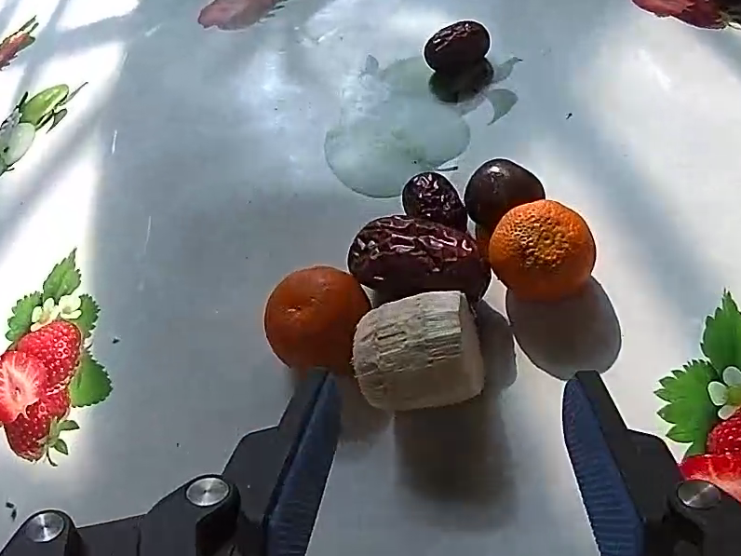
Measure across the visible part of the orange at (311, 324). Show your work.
Actual size ~ 3.2 cm
Opposite edges: (299, 368), (329, 265)
Size in pixels = sqrt((329 - 299)**2 + (368 - 265)**2) = 107 px
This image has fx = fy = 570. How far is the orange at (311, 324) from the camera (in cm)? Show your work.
Depth = focal length * actual size / size in pixels = 570 * 3.2 / 107 = 17.0 cm
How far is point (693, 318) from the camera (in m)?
0.167
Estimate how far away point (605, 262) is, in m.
0.184
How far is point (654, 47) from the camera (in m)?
0.250
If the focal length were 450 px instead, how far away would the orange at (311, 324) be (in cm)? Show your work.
Depth = focal length * actual size / size in pixels = 450 * 3.2 / 107 = 13.5 cm
